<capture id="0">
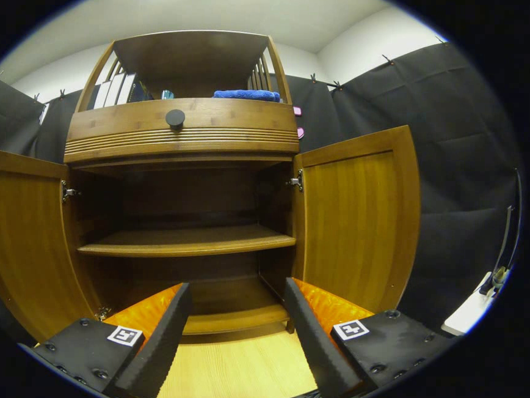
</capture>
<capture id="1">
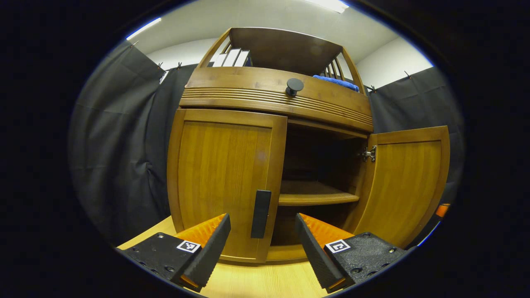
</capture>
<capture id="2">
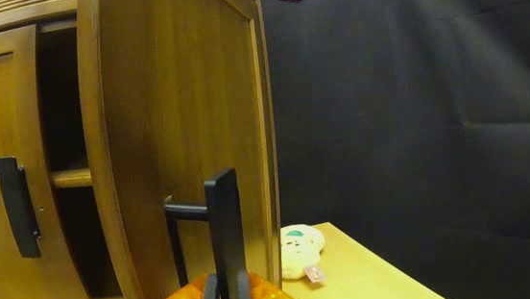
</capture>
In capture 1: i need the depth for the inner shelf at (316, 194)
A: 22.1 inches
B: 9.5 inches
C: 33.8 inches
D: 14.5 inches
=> D: 14.5 inches
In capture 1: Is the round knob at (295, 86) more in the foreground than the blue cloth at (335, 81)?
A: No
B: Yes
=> B: Yes
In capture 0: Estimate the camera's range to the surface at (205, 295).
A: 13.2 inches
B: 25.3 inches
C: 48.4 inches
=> B: 25.3 inches
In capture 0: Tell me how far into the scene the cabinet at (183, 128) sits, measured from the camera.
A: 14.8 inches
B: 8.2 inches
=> A: 14.8 inches
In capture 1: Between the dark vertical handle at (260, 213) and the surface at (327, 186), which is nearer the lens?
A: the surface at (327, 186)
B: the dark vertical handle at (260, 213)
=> B: the dark vertical handle at (260, 213)
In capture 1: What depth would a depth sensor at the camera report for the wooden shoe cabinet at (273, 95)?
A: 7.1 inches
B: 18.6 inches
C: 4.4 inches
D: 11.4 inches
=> D: 11.4 inches
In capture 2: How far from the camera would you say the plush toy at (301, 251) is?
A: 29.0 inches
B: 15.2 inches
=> A: 29.0 inches
